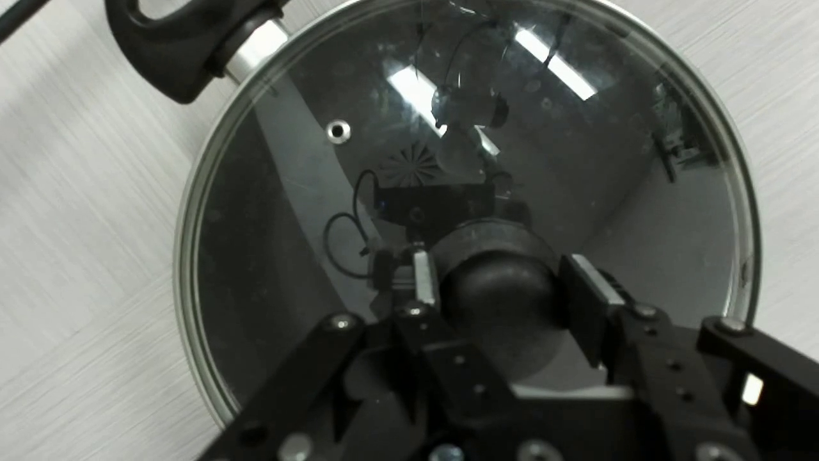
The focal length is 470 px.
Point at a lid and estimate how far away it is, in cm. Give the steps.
Position in the image: (459, 111)
Endpoints: (180, 232), (731, 126)
Size in pixels = √((731 − 180)² + (232 − 126)²) = 561 px
Actual size ≈ 24.3 cm
Distance = focal length × actual size ÷ size in pixels = 470 × 24.3 ÷ 561 = 20.4 cm
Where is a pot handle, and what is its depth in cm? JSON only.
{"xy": [177, 47], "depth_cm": 19.3}
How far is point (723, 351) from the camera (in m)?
0.11
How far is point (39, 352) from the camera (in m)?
0.32
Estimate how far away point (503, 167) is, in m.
0.20
